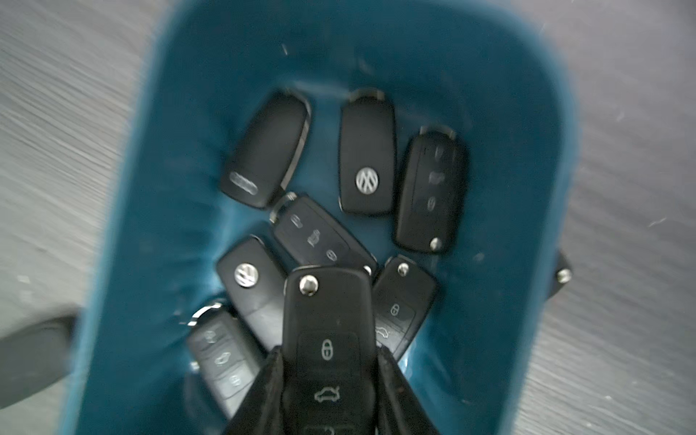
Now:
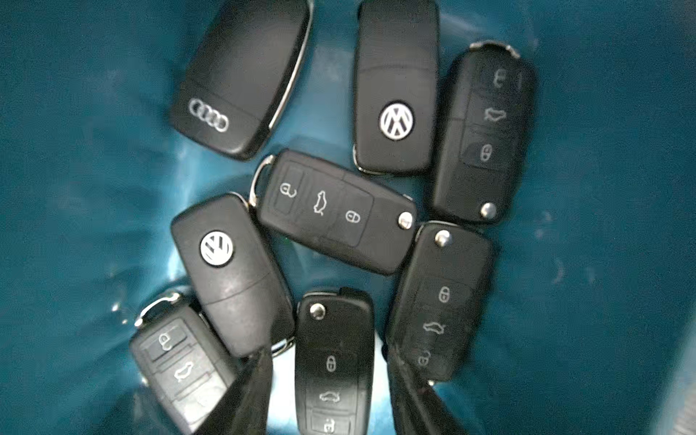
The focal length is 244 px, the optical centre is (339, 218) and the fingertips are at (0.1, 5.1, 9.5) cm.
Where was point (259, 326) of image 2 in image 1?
[275, 329]
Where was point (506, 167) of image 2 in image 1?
[447, 213]
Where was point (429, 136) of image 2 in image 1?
[390, 192]
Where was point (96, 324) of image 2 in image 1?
[162, 325]
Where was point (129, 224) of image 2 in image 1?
[187, 255]
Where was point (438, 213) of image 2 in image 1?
[400, 245]
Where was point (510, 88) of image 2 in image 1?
[447, 160]
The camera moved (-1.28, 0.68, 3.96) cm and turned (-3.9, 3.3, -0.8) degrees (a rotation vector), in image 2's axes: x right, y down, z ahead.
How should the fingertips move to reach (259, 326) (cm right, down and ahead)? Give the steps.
Match in image 1: (275, 329)
Lens distortion: small, but non-square pixels can throw off triangulation
Depth ≈ 9.2 cm
Right of the camera ≈ -3.0 cm
Down from the camera ≈ 3.8 cm
From the fingertips = (right, down, depth) - fingertips = (-3.0, 3.8, 9.2) - (0.1, 5.1, 9.5) = (-3.1, -1.3, -0.3) cm
Is that point where the fingertips would close? maybe
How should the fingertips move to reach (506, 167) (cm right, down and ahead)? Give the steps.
Match in image 1: (447, 213)
Lens distortion: small
Without the rotation = (447, 213) rotated by (3.9, -3.3, 0.8) degrees = (431, 198)
Disparity in x = 431 - 506 = -75 px
Pixels from centre = 431 - 339 = 92 px
Depth = (focal length · move right - pixels from centre · move ahead) / disparity = (244 · (-1.28) - 92 · 3.96) / (-75) = (-312.32 - 364.32) / (-75) = -676.64 / (-75) = 9.0 cm
Right of the camera = (x - centre x) · depth / focal length = (506 - 339) · 9.0 / 244 = 6.2 cm
Down from the camera = (y - centre y) · depth / focal length = (167 - 218) · 9.0 / 244 = -1.9 cm
From the fingertips = (right, down, depth) - fingertips = (6.2, -1.9, 9.0) - (0.1, 5.1, 9.5) = (6.1, -7.0, -0.5) cm
Is that point where the fingertips would close? no
